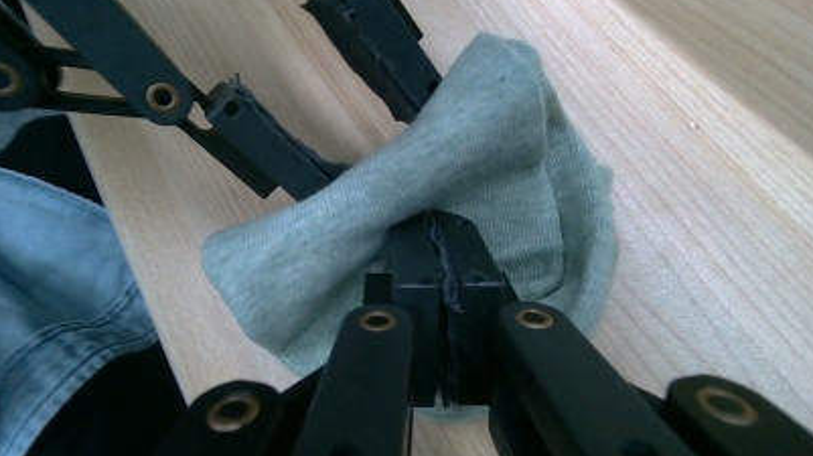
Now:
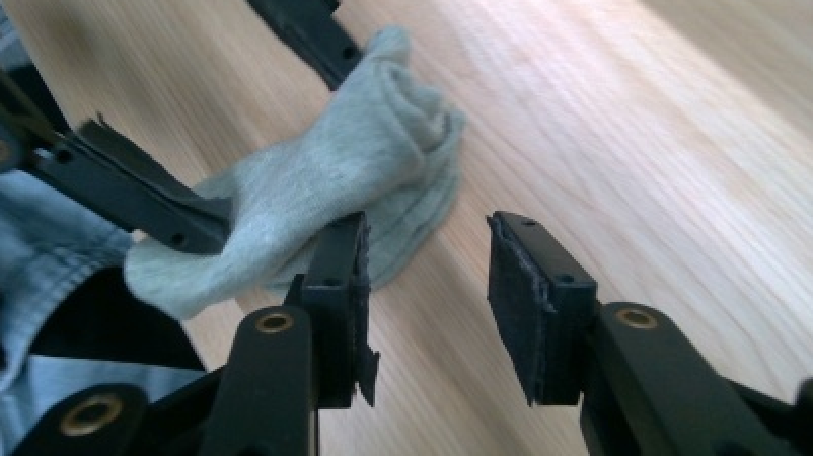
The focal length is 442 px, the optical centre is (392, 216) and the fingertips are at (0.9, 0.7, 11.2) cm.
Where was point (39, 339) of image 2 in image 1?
[32, 452]
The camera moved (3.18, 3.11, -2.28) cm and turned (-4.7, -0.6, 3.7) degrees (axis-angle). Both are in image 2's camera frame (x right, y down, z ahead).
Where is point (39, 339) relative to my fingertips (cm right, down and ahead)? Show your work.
In image 1: (32, 452)
Lens distortion: small
Without the rotation = (32, 452) rotated by (4.7, 0.6, -3.7) degrees = (68, 427)
Parallax in y = 427 - 339 = 88 px
Pixels from centre = 427 - 216 = 211 px
Depth = (focal length * move down - pixels from centre * move ahead) / parallax = (442 * 3.11 - 211 * (-2.28)) / 88 = (1374.62 - (-481.08)) / 88 = 1855.7 / 88 = 21.1 cm
Right of the camera ≈ -17.1 cm
Down from the camera ≈ 5.9 cm
From the fingertips = (right, down, depth) - fingertips = (-17.1, 5.9, 21.1) - (0.9, 0.7, 11.2) = (-18.0, 5.2, 9.9) cm
Is that point where the fingertips would close? no
